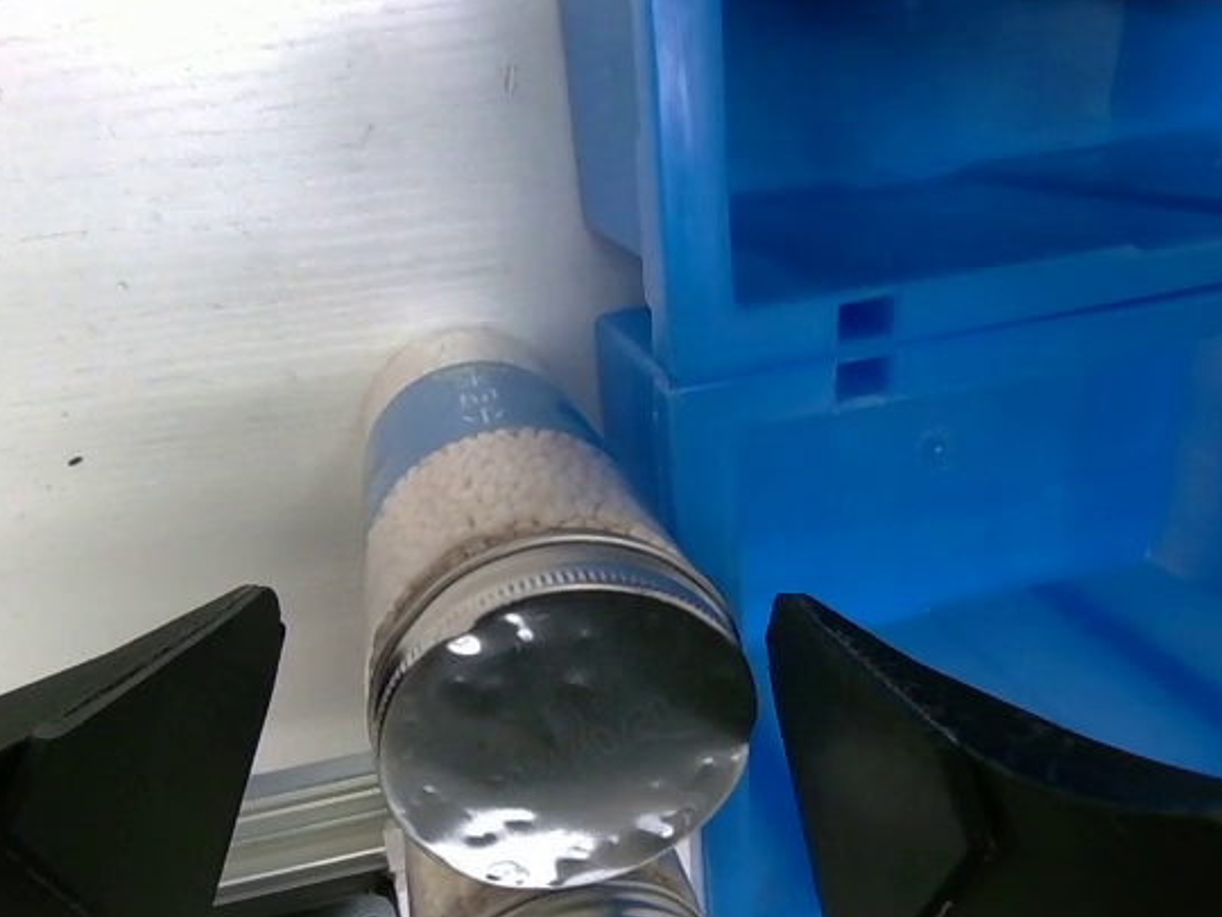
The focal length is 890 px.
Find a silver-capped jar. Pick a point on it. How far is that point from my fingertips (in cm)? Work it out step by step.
Where the fingertips would meet: pixel (518, 611), depth ≈ 14.9 cm
Silver-capped jar: pixel (560, 705), depth ≈ 12.8 cm
Forward = object depth − fingertip depth = 12.8 − 14.9 = -2.1 cm
Right of the fingertips ≈ 0.7 cm
Down from the fingertips ≈ 1.1 cm
Straight-line distance = √(forward² + right² + down²) = √((-2.1)² + 0.7² + 1.1²) = 2.5 cm
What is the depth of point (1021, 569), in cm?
32.5
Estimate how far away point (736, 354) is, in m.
0.154
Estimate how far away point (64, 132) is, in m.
0.214
